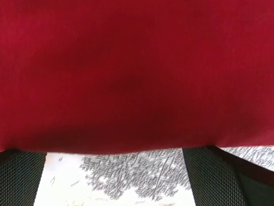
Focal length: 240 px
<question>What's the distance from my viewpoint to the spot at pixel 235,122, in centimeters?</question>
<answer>12.7 cm</answer>
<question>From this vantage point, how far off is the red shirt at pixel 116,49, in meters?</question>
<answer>0.107 m</answer>
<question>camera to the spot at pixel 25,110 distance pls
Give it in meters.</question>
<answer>0.111 m</answer>
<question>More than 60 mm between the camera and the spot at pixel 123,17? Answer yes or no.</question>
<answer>yes</answer>
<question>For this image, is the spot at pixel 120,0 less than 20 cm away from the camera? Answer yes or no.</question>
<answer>yes</answer>
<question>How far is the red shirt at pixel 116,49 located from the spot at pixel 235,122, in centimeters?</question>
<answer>7.3 cm</answer>
